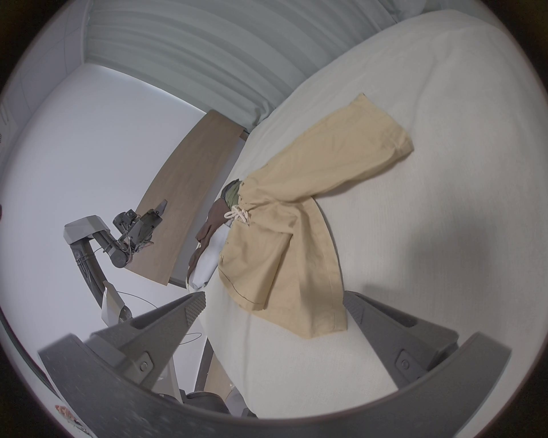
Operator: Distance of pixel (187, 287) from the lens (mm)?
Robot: 753
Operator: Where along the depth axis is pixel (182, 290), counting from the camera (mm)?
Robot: 856
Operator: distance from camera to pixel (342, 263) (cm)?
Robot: 15.3
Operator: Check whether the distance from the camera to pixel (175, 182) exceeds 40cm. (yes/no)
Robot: yes
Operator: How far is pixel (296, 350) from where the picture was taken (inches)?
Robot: 5.6
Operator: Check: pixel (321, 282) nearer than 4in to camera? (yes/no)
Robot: no
